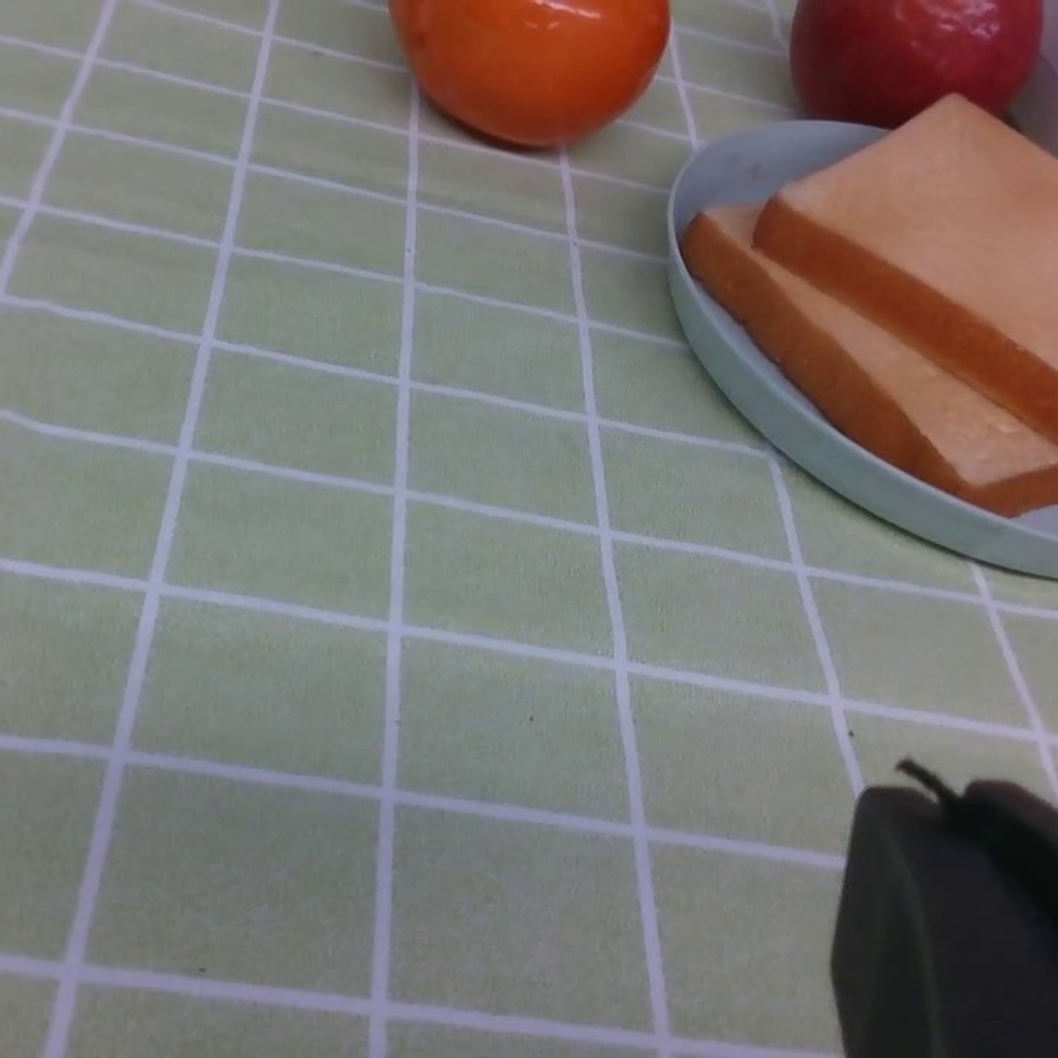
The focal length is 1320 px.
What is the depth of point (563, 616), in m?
0.273
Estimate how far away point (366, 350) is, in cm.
31.8
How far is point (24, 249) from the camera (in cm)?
31.0
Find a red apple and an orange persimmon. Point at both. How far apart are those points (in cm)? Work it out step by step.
Red apple: pixel (882, 53), depth: about 42.1 cm
Orange persimmon: pixel (529, 68), depth: about 36.8 cm
Difference across the image: about 11.8 cm
Depth difference = 42.1 - 36.8 = 5.3 cm
Distance = sqrt(difference across the image^2 + depth difference^2) = sqrt(11.8^2 + 5.3^2) = 12.9 cm
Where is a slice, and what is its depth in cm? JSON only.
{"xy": [1033, 281], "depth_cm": 35.0}
